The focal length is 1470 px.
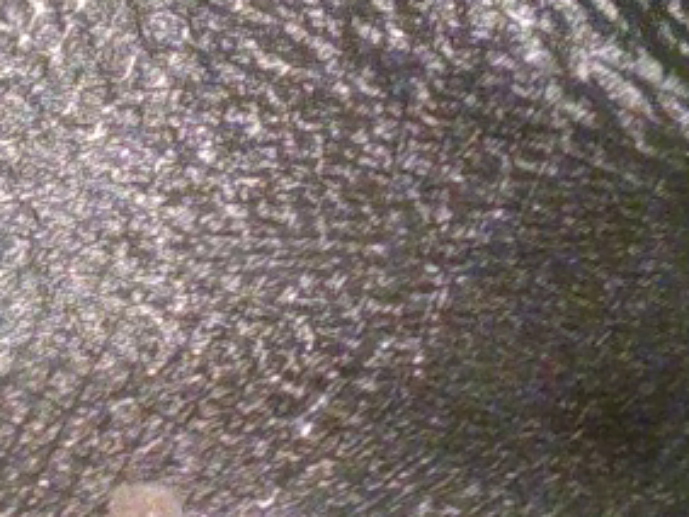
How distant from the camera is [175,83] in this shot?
1.248ft

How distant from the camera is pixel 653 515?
1.223ft

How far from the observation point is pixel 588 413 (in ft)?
1.24

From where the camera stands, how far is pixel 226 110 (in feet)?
1.25

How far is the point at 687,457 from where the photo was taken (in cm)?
37.7

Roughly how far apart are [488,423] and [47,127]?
13.4 cm

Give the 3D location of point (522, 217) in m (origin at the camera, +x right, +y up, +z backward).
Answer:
(0.045, 0.010, -0.386)

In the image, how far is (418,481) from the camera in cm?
36.7

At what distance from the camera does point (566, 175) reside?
1.278 feet

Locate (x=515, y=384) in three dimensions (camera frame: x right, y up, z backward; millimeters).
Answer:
(43, -32, -376)

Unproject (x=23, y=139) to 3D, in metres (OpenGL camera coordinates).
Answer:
(-0.082, 0.030, -0.372)

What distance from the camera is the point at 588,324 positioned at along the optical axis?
15.04 inches

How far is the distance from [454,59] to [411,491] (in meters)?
0.11

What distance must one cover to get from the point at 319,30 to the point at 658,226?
0.10 meters

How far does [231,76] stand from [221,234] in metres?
0.04

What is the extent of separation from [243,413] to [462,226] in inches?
2.92

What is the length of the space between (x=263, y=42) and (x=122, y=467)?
0.379 feet

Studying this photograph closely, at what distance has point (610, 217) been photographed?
0.39 m
